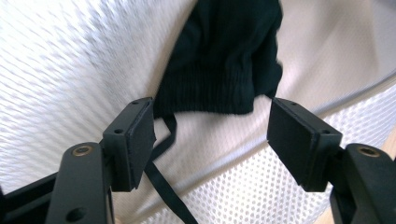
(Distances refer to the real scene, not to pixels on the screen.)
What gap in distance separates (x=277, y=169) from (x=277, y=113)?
0.076 meters

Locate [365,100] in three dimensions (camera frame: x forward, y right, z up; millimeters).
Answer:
(182, 152, 11)

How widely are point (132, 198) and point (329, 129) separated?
0.118 m

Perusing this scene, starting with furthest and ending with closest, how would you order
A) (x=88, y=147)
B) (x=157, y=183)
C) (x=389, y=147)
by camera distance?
(x=389, y=147) > (x=157, y=183) > (x=88, y=147)

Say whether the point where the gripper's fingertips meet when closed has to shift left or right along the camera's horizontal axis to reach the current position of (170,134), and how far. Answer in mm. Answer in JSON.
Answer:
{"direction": "left", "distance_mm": 28}

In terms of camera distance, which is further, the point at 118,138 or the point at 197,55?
the point at 197,55

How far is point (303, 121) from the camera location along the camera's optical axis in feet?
0.253

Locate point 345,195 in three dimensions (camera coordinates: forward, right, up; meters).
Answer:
(0.062, 0.046, -0.026)

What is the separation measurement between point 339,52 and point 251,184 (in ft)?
0.491

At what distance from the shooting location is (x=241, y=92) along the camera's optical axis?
12.6cm

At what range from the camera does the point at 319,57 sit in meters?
0.186

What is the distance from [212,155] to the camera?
140mm

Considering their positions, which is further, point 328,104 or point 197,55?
point 328,104

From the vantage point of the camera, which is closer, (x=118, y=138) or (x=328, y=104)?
(x=118, y=138)

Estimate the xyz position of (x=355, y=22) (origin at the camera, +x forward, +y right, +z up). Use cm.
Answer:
(19.2, 15.1, 8.6)

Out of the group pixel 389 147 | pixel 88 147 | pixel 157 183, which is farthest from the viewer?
pixel 389 147

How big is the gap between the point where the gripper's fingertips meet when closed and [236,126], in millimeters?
36

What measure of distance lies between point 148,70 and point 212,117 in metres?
0.051

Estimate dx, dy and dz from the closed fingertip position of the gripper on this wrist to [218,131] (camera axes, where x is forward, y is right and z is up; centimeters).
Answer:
(2.7, 0.4, -1.1)

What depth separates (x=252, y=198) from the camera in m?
0.144

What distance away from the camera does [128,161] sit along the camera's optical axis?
0.071m

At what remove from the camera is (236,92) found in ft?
0.412

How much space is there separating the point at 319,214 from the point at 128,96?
0.159 metres

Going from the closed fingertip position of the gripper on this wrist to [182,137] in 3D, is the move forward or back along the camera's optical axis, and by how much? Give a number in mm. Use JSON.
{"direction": "forward", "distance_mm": 20}

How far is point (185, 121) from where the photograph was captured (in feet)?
0.437

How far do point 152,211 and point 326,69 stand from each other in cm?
18.8

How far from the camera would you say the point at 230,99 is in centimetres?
12.7
